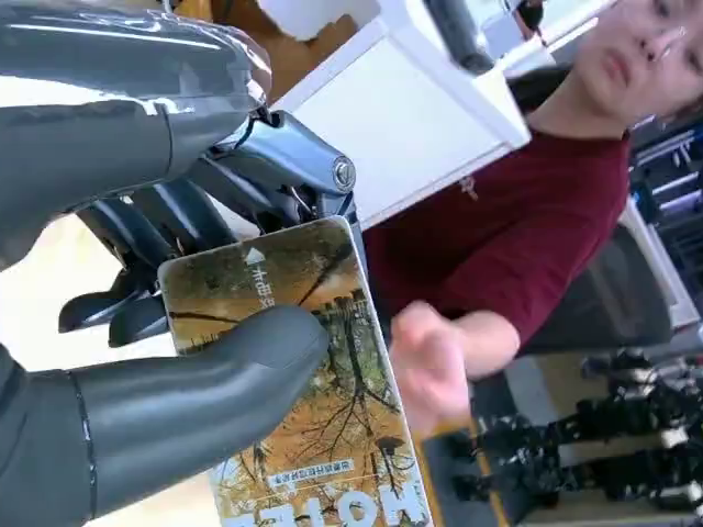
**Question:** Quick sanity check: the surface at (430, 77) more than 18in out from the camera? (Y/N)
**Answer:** N

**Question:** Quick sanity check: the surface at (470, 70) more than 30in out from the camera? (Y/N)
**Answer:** N

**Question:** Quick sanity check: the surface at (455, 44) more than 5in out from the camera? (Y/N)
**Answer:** Y

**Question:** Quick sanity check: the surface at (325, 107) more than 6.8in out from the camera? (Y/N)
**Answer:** Y

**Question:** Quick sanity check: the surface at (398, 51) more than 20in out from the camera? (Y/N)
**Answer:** N

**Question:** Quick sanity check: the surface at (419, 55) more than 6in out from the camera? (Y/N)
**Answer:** Y

